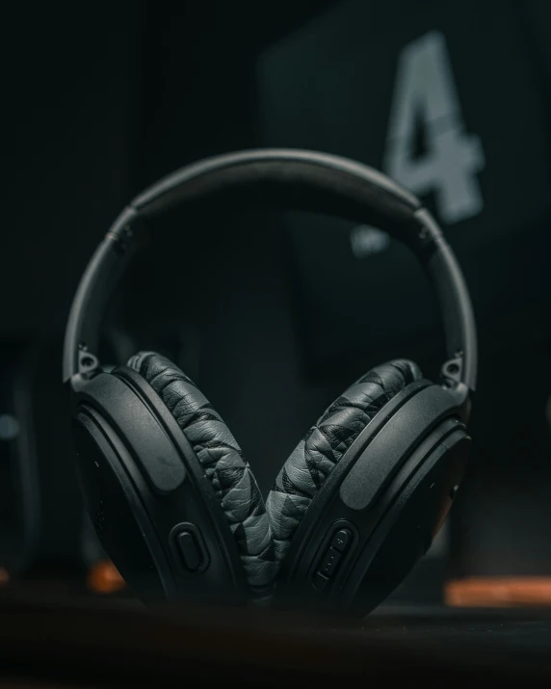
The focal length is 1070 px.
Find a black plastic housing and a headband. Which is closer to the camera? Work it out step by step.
Black plastic housing: at (380, 504), depth ≈ 38.3 cm
Headband: at (282, 192), depth ≈ 48.0 cm
Compare the depths: 38.3 < 48.0
Answer: black plastic housing
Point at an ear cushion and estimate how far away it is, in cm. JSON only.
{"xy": [216, 463], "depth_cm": 39.0}
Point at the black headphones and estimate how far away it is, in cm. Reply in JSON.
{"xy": [329, 473], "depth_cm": 39.0}
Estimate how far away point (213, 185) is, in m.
0.48
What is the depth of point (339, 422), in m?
0.40
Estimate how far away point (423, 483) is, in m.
0.39
